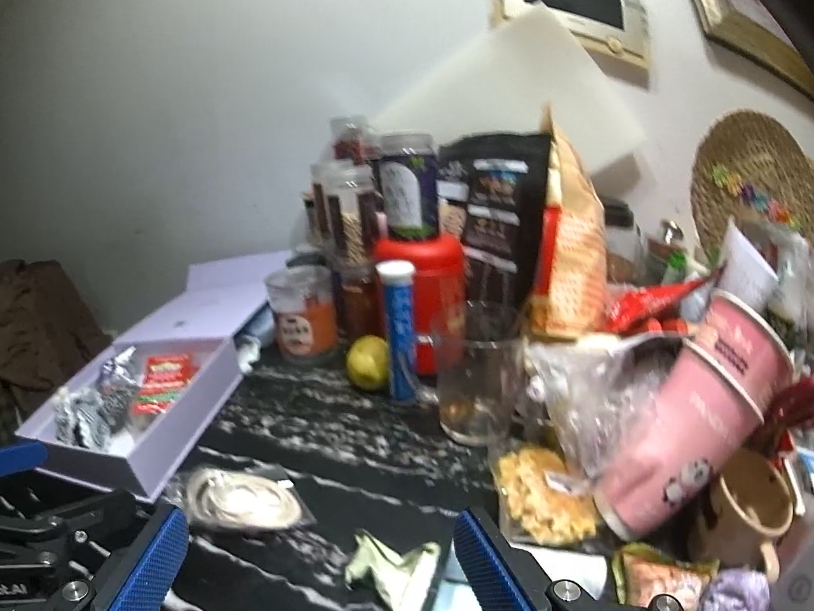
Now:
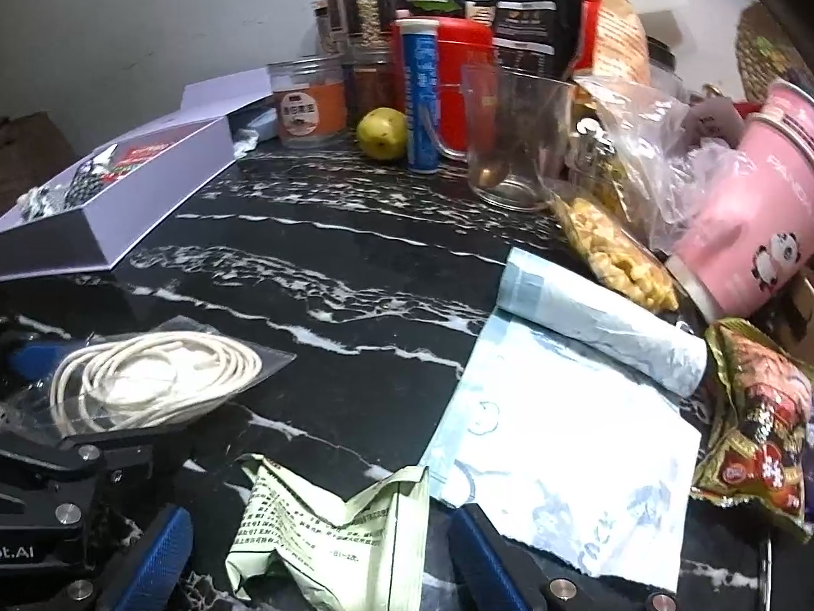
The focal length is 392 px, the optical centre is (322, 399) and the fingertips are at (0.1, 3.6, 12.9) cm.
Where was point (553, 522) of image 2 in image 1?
out of view
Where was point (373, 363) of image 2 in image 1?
out of view
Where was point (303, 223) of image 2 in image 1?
[307, 477]
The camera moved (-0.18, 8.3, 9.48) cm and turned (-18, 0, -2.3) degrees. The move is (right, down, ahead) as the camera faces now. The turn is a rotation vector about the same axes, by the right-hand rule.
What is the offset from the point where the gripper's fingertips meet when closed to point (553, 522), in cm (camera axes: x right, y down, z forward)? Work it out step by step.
Same point in image 1: out of view, so can't triangulate
Estimated depth ≈ 11.2 cm
Right of the camera ≈ 7.9 cm
Down from the camera ≈ 4.2 cm
From the fingertips = (right, down, depth) − fingertips = (7.9, 4.2, 11.2) − (0.1, 3.6, 12.9) = (7.8, 0.6, -1.7) cm
Would the fingertips close on that exact spot? no
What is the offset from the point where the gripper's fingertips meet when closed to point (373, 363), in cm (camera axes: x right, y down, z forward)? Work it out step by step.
Same point in image 1: out of view, so can't triangulate
Estimated depth ≈ 16.7 cm
Right of the camera = (x − centre x) × depth / focal length = (373 − 322) × 16.7 / 392 = 2.2 cm
Down from the camera = (y − centre y) × depth / focal length = (363 − 399) × 16.7 / 392 = -1.5 cm
From the fingertips = (right, down, depth) − fingertips = (2.2, -1.5, 16.7) − (0.1, 3.6, 12.9) = (2.1, -5.1, 3.8) cm
Would the fingertips close on that exact spot? no
